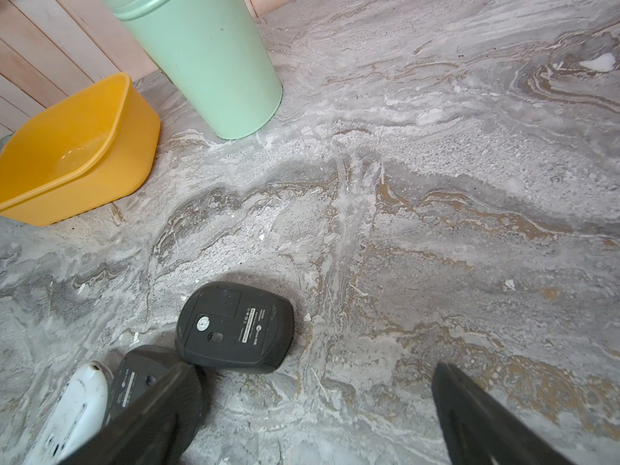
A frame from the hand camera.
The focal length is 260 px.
Please estimate how far the mint-green pen cup lies ahead of the gripper tips along its pointing axis. I need it in cm.
21.8 cm

How far left or right should I steer the arm to line up with the mint-green pen cup? I need it in cm.
10.9 cm to the left

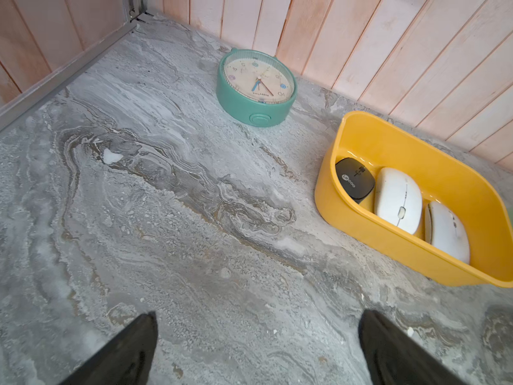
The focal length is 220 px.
Please estimate how far the white mouse seen at (397, 190) lies ahead of the gripper tips along its pointing axis. I need it in cm.
19.3 cm

How far left or right should I steer the arm to line up with the storage box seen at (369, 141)? I need it in cm.
16.4 cm to the right

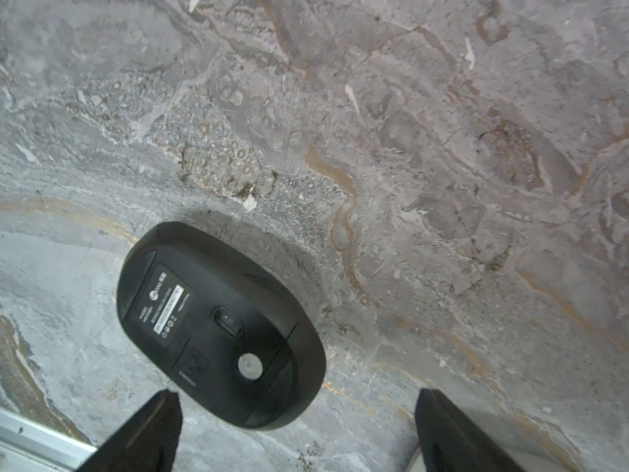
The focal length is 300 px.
Please estimate how far the black mouse lies ahead of the gripper tips along its pointing axis. I need it in cm.
2.9 cm

How far left or right should I steer the arm to line up with the black mouse? I need it in cm.
3.4 cm to the left

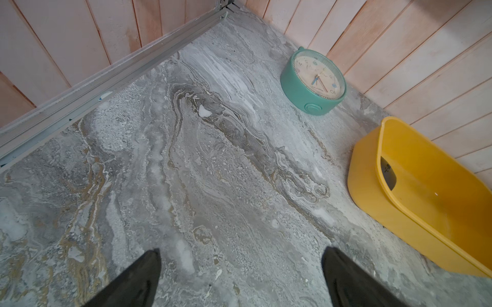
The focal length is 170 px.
Please estimate how far the green clock lies ahead of the gripper tips along its pointing axis. I need it in cm.
27.1 cm

How far left or right should I steer the arm to line up with the green clock? I need it in cm.
13.0 cm to the right

